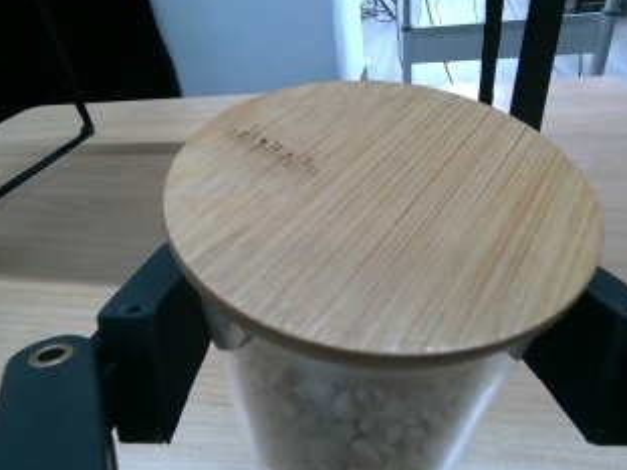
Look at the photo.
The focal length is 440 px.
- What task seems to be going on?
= The gripper seems to be grasping a lidded jar, or getting ready to.
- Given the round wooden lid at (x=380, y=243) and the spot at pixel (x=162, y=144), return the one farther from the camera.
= spot at pixel (x=162, y=144)
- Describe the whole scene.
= A clear jar with a round wooden lid stands on a light wood-grain table, with small pale pieces visible inside it. Black gripper fingers are on either side of the jar. Behind it are black rods, a pale wall or panel and a grey metal frame.
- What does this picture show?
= It shows a close view of a wooden-lidded clear jar of small pale pieces between two black gripper fingers on a wooden table.
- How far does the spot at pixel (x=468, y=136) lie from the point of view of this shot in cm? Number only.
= 7.9
